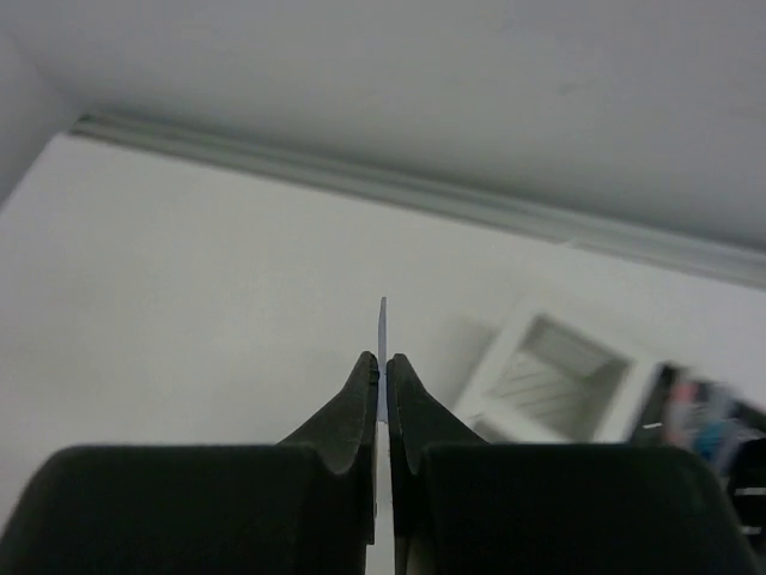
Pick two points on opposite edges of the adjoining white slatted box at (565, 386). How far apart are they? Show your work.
Actual size ≈ 10.8 cm
Endpoints: (489, 348), (635, 421)
Size in pixels = sqrt((635 - 489)^2 + (421 - 348)^2) = 163 px
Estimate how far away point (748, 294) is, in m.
0.470
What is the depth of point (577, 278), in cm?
49.6
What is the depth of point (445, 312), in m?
0.498
